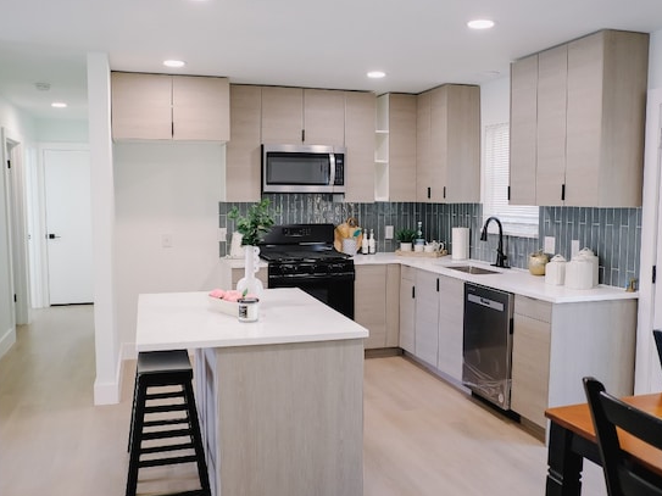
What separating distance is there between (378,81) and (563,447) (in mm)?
3968

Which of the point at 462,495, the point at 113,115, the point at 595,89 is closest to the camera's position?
the point at 462,495

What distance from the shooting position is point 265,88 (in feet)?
18.0

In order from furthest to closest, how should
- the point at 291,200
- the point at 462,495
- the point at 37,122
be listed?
the point at 37,122, the point at 291,200, the point at 462,495

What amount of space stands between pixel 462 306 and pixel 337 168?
6.01ft

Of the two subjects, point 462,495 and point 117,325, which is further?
point 117,325

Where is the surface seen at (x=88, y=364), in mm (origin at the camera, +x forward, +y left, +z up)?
(5498, 2076, -1002)

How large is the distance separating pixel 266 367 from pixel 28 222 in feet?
21.0

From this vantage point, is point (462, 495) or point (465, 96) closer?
point (462, 495)

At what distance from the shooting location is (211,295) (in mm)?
3305

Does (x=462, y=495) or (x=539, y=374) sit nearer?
(x=462, y=495)

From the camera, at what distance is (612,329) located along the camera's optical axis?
3.69 m

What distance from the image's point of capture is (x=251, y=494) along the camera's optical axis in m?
2.74

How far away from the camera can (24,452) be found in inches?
143

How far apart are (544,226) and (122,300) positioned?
356 cm

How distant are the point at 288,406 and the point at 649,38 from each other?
9.68ft

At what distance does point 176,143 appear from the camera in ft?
18.1

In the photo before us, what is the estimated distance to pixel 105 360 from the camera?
14.4 feet

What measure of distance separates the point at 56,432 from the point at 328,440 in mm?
2033

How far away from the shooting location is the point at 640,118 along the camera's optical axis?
3.70 m

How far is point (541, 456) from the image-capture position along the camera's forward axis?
3.56m

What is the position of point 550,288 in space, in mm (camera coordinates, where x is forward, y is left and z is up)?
(3917, -1357, -249)

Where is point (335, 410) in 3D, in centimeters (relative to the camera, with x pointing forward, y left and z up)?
(282, -2, -72)
